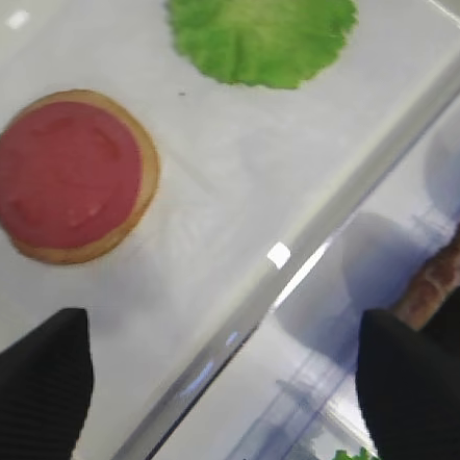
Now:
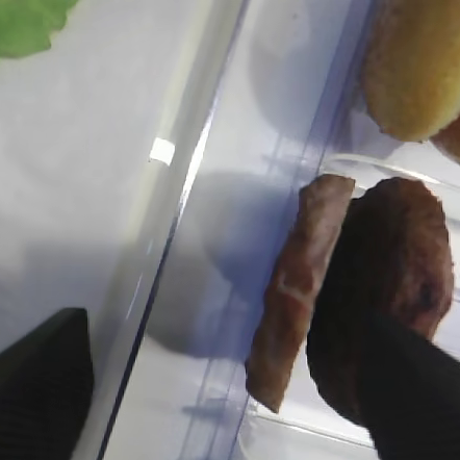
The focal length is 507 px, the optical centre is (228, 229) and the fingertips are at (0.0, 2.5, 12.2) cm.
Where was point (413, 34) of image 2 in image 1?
out of view
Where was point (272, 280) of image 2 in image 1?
[416, 274]
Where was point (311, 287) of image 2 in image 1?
[450, 283]
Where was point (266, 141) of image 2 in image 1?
[420, 205]
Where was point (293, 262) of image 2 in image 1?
[442, 262]
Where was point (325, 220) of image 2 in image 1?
out of view
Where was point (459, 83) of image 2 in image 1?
out of view
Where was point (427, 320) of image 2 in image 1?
out of view
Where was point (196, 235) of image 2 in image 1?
[340, 253]
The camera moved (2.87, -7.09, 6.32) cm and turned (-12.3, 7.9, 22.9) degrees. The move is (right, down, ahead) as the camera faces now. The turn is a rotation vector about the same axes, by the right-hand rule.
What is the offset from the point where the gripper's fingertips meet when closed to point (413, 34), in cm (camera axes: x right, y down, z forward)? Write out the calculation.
Match in image 1: out of view, so can't triangulate
Depth by eye ≈ 16.9 cm
Right of the camera = (x − centre x) × depth / focal length = (413 − 228) × 16.9 / 507 = 6.2 cm
Down from the camera = (y − centre y) × depth / focal length = (34 − 229) × 16.9 / 507 = -6.5 cm
From the fingertips = (right, down, depth) − fingertips = (6.2, -6.5, 16.9) − (0.0, 2.5, 12.2) = (6.2, -9.0, 4.7) cm
Is that point where the fingertips would close? no
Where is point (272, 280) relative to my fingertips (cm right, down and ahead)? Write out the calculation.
Match in image 1: (416, 274)
Lens distortion: small
Corrected for the turn = (416, 274) rotated by (12.3, -7.9, -22.9) degrees = (325, 106)
Shift in y = 106 − 280 = -174 px
Pixels from centre = 106 − 229 = -123 px
Depth = (focal length × move down − pixels from centre × move ahead) / shift = (507 × (-7.09) − (-123) × 6.32) / (-174) = (-3594.63 − (-777.36)) / (-174) = -2817.27 / (-174) = 16.2 cm
Right of the camera = (x − centre x) × depth / focal length = (272 − 228) × 16.2 / 507 = 1.4 cm
Down from the camera = (y − centre y) × depth / focal length = (280 − 229) × 16.2 / 507 = 1.6 cm
From the fingertips = (right, down, depth) − fingertips = (1.4, 1.6, 16.2) − (0.0, 2.5, 12.2) = (1.4, -0.9, 4.0) cm
Is that point where the fingertips would close? no
